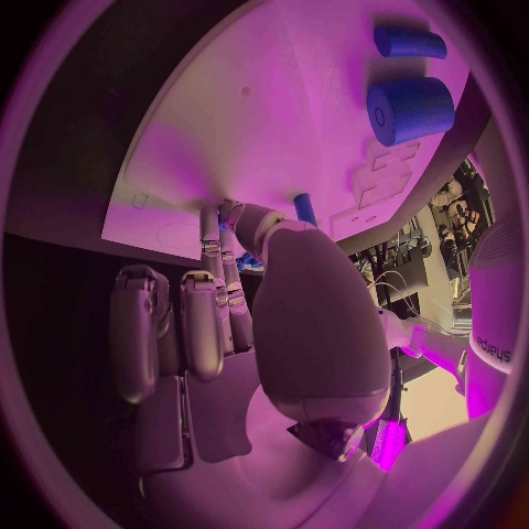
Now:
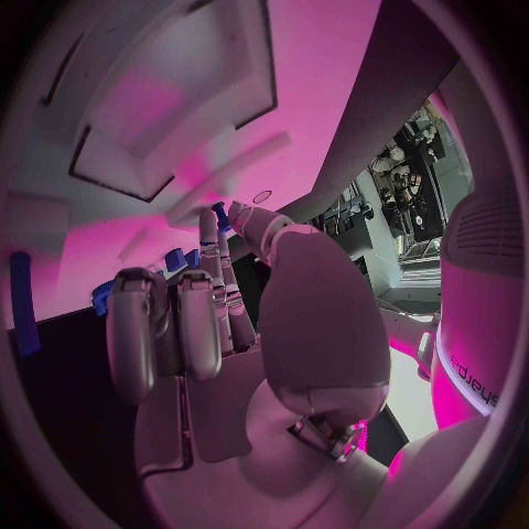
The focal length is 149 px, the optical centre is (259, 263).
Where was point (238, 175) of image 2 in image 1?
[372, 207]
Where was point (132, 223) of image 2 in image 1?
[324, 214]
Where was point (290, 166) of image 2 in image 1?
[388, 206]
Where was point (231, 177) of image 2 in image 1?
[369, 207]
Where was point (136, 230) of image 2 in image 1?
[319, 218]
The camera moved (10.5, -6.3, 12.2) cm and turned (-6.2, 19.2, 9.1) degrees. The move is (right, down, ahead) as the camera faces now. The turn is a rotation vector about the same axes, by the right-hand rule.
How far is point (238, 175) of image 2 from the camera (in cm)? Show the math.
Same point in image 1: (372, 207)
Lens distortion: too large to triangulate
Estimated depth ≈ 9.8 cm
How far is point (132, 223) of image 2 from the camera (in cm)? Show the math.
Same point in image 1: (324, 214)
Lens distortion: too large to triangulate
Estimated depth ≈ 8.4 cm
